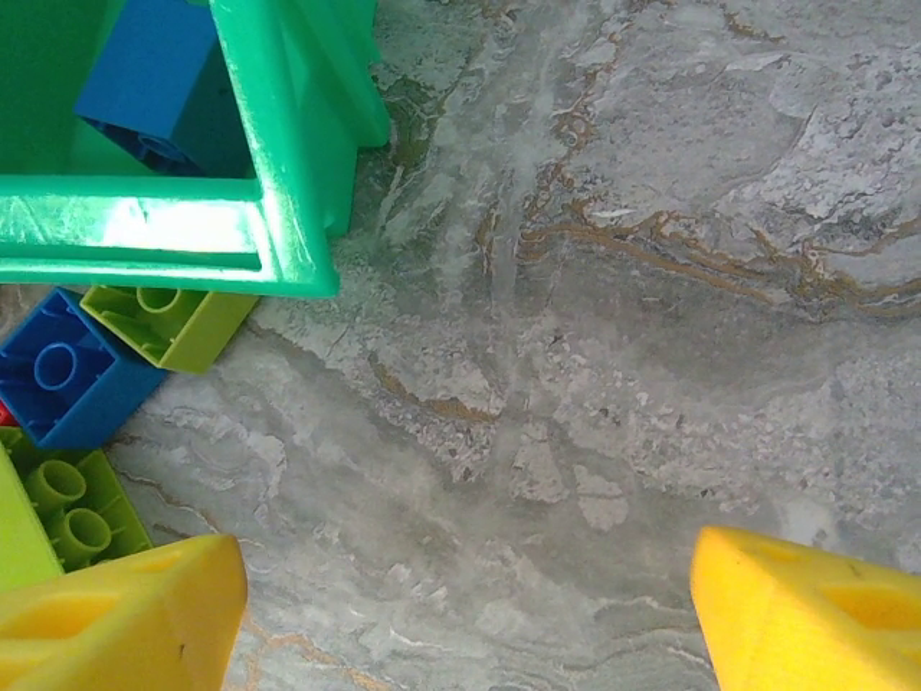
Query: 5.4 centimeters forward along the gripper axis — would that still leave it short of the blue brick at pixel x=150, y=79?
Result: yes
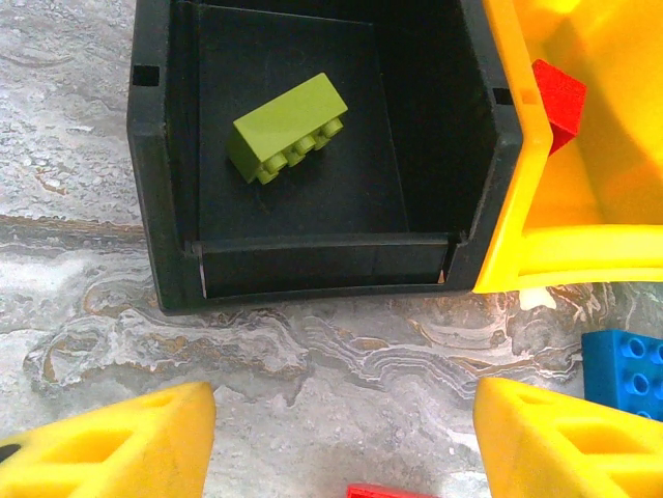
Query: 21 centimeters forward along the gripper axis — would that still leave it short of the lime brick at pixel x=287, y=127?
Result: no
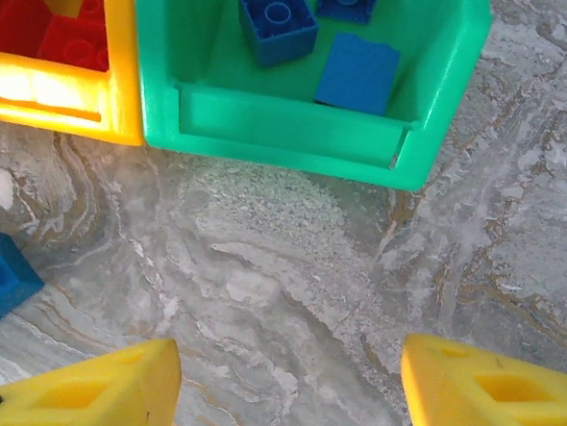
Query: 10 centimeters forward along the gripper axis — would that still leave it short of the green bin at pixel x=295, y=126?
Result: no
